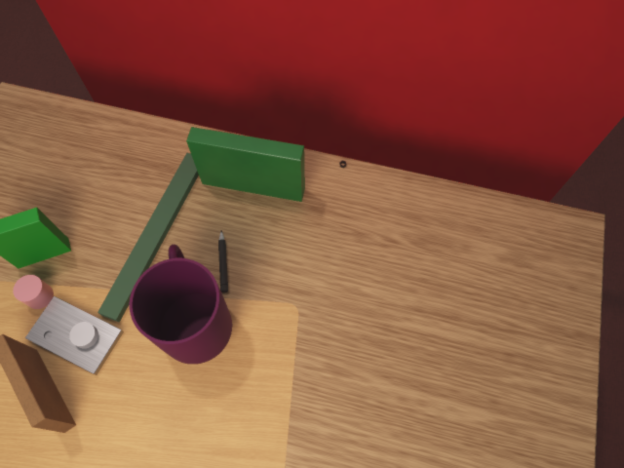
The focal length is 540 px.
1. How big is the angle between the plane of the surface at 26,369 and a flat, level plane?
90 degrees
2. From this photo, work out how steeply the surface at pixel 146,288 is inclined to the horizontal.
90 degrees
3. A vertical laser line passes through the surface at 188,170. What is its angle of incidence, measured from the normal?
0 degrees
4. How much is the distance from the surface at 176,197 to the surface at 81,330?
22 cm
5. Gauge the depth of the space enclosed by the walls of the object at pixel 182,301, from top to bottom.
12 cm
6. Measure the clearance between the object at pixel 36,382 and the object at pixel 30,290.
5 cm
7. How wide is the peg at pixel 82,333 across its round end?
3 cm
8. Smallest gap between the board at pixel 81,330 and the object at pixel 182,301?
5 cm
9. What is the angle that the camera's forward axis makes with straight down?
24 degrees
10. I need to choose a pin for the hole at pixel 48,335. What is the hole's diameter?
1 cm
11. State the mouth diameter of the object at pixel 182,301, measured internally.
9 cm
